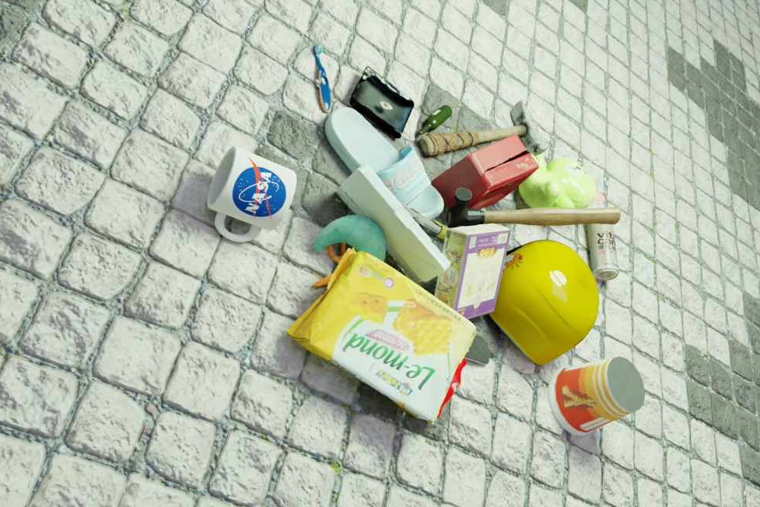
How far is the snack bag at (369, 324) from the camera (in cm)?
101.5
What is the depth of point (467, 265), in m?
1.117
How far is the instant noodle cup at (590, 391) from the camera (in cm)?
122.8
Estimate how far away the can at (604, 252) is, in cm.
146.6
